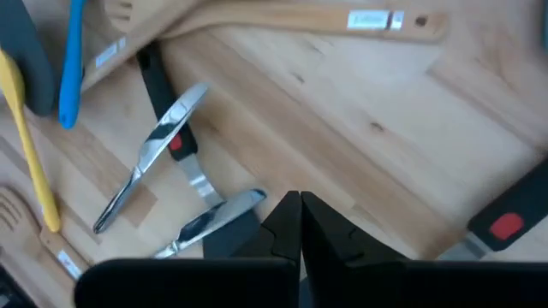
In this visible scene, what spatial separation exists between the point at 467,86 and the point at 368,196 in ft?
0.362

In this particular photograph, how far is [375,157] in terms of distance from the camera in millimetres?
226

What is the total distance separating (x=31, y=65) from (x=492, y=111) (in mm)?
418

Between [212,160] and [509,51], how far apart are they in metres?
0.249

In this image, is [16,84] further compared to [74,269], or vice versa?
[74,269]

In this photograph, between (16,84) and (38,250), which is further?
(38,250)

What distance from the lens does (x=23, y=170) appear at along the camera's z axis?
1.099 ft

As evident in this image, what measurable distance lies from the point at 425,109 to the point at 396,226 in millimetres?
96

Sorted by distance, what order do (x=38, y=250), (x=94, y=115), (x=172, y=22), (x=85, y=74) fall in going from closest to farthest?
(x=172, y=22)
(x=85, y=74)
(x=94, y=115)
(x=38, y=250)

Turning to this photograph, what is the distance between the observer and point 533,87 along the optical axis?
0.194 metres

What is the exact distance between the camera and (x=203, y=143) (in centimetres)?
26.8

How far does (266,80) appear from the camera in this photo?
246 mm

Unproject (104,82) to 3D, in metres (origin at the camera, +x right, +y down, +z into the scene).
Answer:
(-0.179, -0.077, 0.293)

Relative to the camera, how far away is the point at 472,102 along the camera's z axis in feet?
0.672

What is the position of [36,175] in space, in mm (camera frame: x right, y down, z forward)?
(-261, 23, 303)

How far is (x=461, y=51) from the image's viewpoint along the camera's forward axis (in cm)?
20.4

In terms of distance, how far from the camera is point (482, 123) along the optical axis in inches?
8.04
